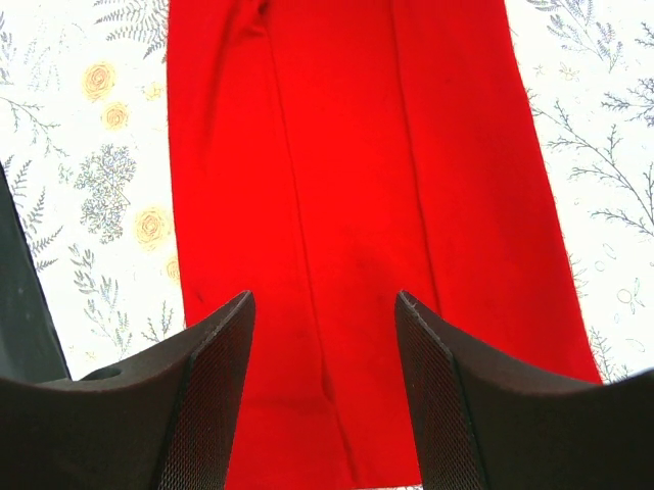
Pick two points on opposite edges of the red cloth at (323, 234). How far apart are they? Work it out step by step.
Physical size ≈ 25.9 cm
Opposite edges: (180, 269), (547, 180)
Apparent size = √((547 − 180)² + (269 − 180)²) = 378 px
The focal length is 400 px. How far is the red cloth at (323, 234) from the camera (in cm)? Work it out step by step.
Distance = focal length × physical size / apparent size = 400 × 25.9 / 378 = 27.4 cm
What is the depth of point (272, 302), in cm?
27.3
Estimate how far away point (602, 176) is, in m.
0.256
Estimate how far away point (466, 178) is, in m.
0.262
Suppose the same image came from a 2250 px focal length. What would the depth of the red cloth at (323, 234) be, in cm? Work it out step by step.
Distance = focal length × physical size / apparent size = 2250 × 25.9 / 378 = 154.2 cm
